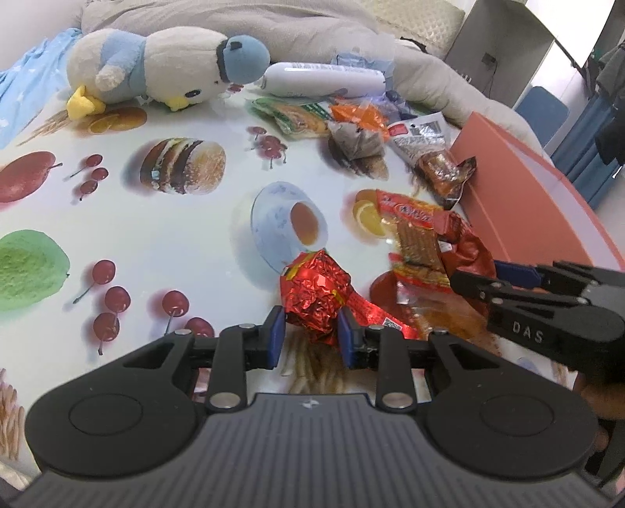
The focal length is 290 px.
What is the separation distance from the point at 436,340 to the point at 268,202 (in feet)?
0.665

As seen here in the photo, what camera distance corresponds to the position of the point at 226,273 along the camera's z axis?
0.199 m

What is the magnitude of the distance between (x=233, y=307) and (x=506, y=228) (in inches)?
12.46

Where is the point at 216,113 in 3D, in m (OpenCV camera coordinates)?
(-0.126, -0.172, 0.340)

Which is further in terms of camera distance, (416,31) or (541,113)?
(416,31)

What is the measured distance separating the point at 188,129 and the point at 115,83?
11.0 centimetres

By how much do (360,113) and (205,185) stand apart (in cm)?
25.5

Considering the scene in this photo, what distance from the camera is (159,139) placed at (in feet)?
0.899

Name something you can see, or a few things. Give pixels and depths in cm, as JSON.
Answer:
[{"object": "plush bird", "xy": [164, 72], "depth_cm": 25.8}, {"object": "crinkled red foil snack", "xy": [317, 296], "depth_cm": 16.0}, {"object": "white tube", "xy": [324, 80], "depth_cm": 42.1}]

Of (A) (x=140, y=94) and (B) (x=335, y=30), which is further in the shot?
(B) (x=335, y=30)

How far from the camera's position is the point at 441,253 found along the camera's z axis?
0.728 ft

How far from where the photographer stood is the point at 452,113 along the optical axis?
66.7 centimetres

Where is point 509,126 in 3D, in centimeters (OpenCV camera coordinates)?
(60.1, -36.0, 68.8)

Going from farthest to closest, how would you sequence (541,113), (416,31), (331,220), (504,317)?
1. (416,31)
2. (541,113)
3. (331,220)
4. (504,317)

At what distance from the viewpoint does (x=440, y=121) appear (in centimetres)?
42.7

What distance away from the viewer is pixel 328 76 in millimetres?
420

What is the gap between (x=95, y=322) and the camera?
0.449 feet

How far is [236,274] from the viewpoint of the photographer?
201 mm
